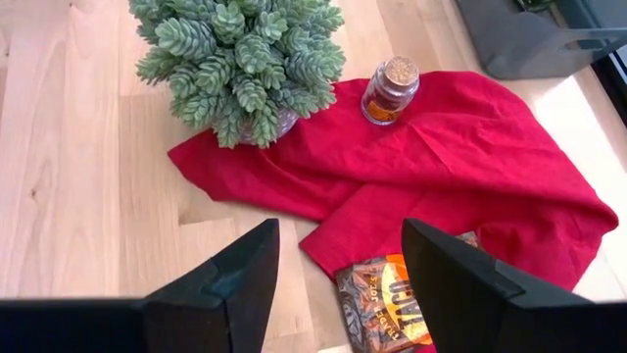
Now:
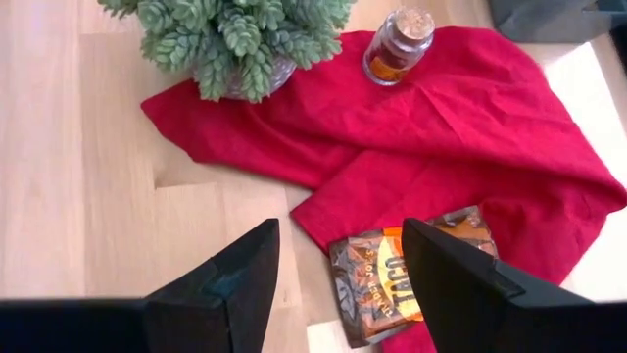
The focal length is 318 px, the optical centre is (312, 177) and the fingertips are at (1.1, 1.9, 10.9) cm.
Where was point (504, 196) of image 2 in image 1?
[498, 221]
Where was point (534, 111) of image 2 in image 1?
[518, 141]
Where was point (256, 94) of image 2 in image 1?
[264, 141]
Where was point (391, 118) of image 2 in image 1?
[386, 154]
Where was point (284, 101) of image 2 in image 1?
[291, 144]
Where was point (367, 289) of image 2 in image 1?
[373, 314]
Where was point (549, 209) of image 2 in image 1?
[542, 232]
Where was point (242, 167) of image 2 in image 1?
[255, 203]
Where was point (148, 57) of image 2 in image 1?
[176, 115]
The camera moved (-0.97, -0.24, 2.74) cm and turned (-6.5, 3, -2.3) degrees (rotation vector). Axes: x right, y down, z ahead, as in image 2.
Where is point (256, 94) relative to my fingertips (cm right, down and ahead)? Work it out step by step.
Match in image 1: (264, 141)
Lens distortion: small
With the camera's turn undone = (264, 141) rotated by (6.5, -3, 2.3) degrees = (248, 101)
Shift in x = 248 − 256 = -8 px, too small to triangulate
Depth by eye ≈ 17.7 cm
Right of the camera = (x − centre x) × depth ÷ focal length = (256 − 312) × 17.7 ÷ 318 = -3.1 cm
Down from the camera = (y − centre y) × depth ÷ focal length = (94 − 177) × 17.7 ÷ 318 = -4.6 cm
From the fingertips = (right, down, depth) − fingertips = (-3.1, -4.6, 17.7) − (1.1, 1.9, 10.9) = (-4.2, -6.5, 6.8) cm
Would the fingertips close on that exact spot? no
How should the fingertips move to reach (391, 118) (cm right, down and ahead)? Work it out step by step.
Match in image 1: (386, 154)
Lens distortion: small
With the camera's turn undone = (386, 154) rotated by (6.5, -3, 2.3) degrees = (371, 120)
Shift in x = 371 − 391 = -20 px
Pixels from centre = 371 − 312 = 59 px
Depth = (focal length × move right − pixels from centre × move ahead) ÷ shift = (318 × (-0.97) − 59 × 2.74) ÷ (-20) = (-308.46 − 161.66) ÷ (-20) = -470.12 ÷ (-20) = 23.5 cm
Right of the camera = (x − centre x) × depth ÷ focal length = (391 − 312) × 23.5 ÷ 318 = 5.8 cm
Down from the camera = (y − centre y) × depth ÷ focal length = (118 − 177) × 23.5 ÷ 318 = -4.4 cm
From the fingertips = (right, down, depth) − fingertips = (5.8, -4.4, 23.5) − (1.1, 1.9, 10.9) = (4.7, -6.3, 12.6) cm
Would the fingertips close on that exact spot? no
